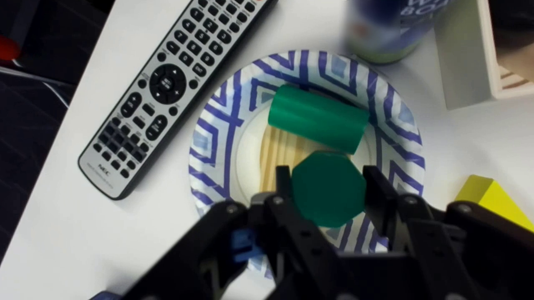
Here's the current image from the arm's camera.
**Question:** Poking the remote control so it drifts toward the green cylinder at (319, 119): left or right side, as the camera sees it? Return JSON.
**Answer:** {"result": "left"}

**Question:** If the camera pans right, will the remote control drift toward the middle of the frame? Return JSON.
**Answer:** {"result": "no"}

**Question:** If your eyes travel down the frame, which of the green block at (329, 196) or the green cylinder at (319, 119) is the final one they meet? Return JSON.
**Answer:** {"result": "the green block"}

